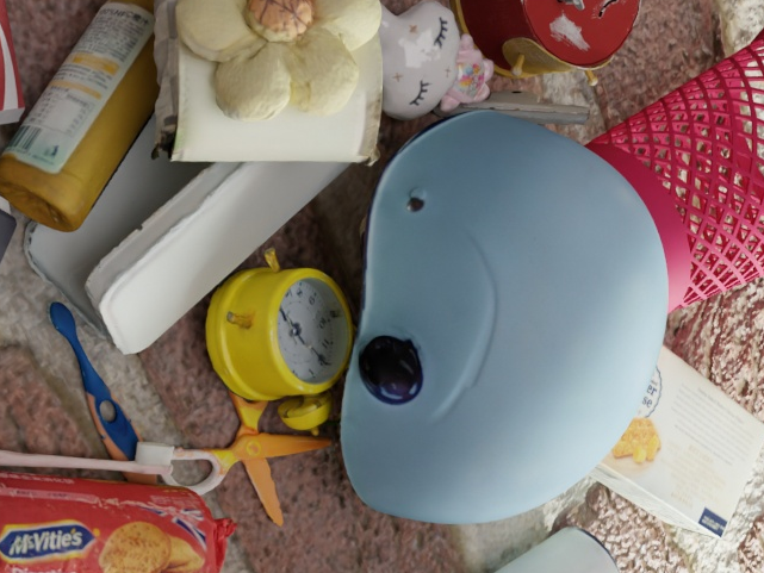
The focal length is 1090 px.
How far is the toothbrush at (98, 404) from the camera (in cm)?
63.9
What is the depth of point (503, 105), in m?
0.72
